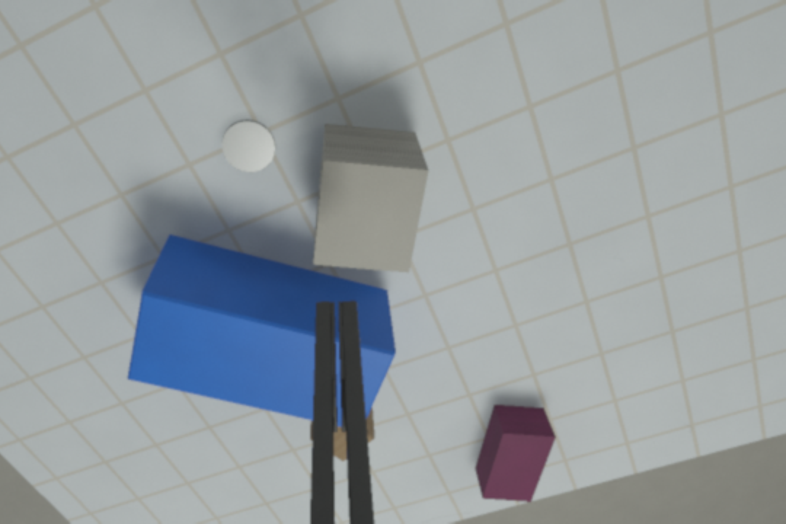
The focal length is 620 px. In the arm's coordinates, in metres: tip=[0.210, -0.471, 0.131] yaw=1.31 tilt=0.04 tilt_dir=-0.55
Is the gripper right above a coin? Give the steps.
Coin: pixel (248, 146)
Where the gripper would land: (336, 249)
Offset right in the picture ≈ -0.033 m
Offset up in the picture ≈ 0.026 m
Picture right, in the arm's axes = (cos(yaw), sin(yaw)) = (cos(1.31), sin(1.31)) = (0.258, 0.966)
Picture up, in the arm's axes = (-sin(yaw), cos(yaw)) = (-0.966, 0.258)
Move = offset right · picture right + offset up · picture up = -0.033 · (0.258, 0.966) + 0.026 · (-0.966, 0.258) = (-0.034, -0.025) m
Target = tip + move = (0.210, -0.471) + (-0.034, -0.025) = (0.176, -0.496) m
Length of the move = √((-0.034)² + (-0.025)²) = 0.042 m
Lined up (within 0.02 m)? 0.042 ≥ 0.02, so no
